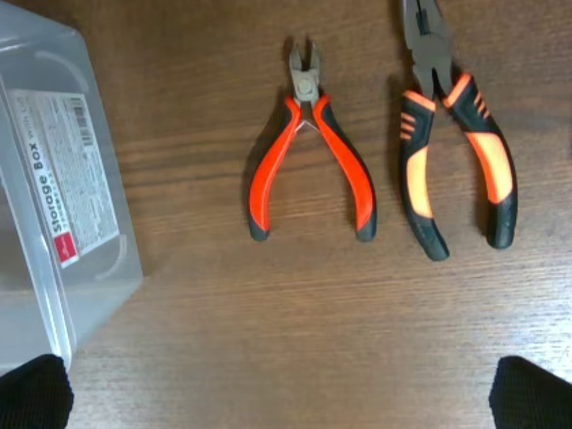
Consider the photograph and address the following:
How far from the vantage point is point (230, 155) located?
0.850ft

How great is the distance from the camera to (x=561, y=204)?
0.767 feet

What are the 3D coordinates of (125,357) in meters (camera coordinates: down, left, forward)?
(0.102, 0.113, 0.309)

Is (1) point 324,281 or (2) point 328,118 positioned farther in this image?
(1) point 324,281

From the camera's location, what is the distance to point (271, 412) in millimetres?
298

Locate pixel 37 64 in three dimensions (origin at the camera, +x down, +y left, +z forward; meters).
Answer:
(-0.071, 0.117, 0.205)

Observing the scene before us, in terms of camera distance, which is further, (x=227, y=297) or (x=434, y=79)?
(x=227, y=297)

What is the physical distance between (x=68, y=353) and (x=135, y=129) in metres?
0.135

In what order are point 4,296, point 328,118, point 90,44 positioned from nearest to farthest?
point 328,118 < point 90,44 < point 4,296

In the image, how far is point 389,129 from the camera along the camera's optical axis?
0.787 feet

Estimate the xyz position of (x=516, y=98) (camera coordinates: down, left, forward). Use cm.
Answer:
(-5.9, -11.8, 22.5)

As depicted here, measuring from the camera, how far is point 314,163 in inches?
9.90

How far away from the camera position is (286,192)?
0.259 m

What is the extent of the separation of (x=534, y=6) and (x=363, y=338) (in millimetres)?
201

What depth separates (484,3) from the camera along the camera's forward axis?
0.217 m

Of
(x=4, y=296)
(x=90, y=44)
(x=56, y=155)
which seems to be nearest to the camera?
(x=56, y=155)

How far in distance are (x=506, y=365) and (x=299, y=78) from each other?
17.9 centimetres

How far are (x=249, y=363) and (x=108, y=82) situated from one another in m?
0.198

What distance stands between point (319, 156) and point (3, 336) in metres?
0.212

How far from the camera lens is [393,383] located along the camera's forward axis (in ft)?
0.909

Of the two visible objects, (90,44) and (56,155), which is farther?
(90,44)

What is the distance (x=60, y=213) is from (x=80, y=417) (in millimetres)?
207

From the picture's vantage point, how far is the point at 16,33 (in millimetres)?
195
